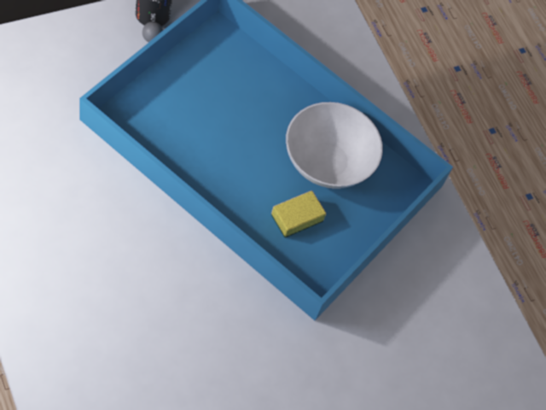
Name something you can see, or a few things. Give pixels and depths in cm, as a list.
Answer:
- bowl [333,144]: 228.9 cm

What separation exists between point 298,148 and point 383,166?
17.4 centimetres

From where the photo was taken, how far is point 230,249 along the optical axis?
7.067 feet

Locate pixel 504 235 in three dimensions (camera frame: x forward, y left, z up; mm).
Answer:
(2992, -597, -78)

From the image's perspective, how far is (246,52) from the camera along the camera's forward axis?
2.37 m

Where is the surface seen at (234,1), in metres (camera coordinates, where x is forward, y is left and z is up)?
(2.347, 0.078, 0.411)

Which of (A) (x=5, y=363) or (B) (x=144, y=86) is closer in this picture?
(A) (x=5, y=363)

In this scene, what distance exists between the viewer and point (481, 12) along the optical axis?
10.948 ft

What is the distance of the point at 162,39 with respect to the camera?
228.1cm

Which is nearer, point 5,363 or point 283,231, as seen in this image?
point 5,363

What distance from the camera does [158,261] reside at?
2121mm

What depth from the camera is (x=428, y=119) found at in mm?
3132

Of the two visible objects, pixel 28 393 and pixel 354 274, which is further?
pixel 354 274

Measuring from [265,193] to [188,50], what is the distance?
0.35 metres

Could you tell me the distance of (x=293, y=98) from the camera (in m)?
2.33

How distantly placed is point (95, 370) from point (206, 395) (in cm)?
19.8

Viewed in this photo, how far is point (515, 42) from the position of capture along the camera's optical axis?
130.02 inches

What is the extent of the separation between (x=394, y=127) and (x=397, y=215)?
17.1 centimetres
